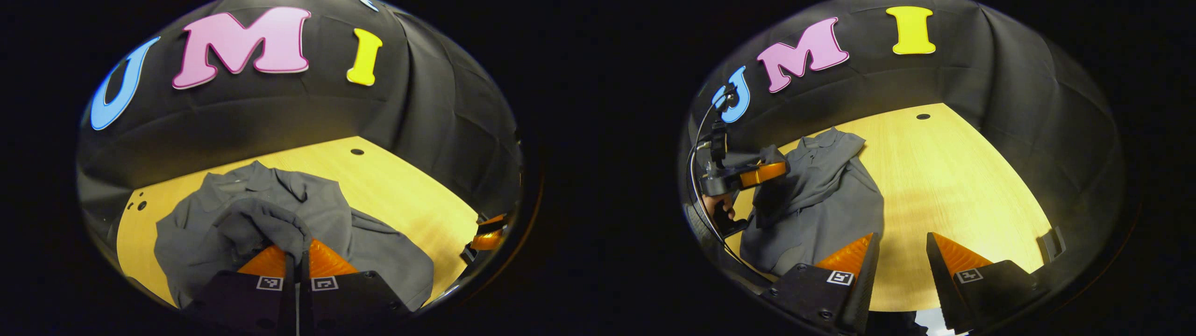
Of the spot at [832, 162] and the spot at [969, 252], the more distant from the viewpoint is the spot at [832, 162].
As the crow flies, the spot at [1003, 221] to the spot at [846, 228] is 0.305 m.
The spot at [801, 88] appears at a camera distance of 0.426 m.
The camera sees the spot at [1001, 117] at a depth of 0.498 m.
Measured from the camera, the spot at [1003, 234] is 0.196 m away.
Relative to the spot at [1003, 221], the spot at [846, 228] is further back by 0.051 m.
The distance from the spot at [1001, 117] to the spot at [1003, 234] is 0.564 m.
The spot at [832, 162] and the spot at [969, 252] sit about 0.374 m from each other.
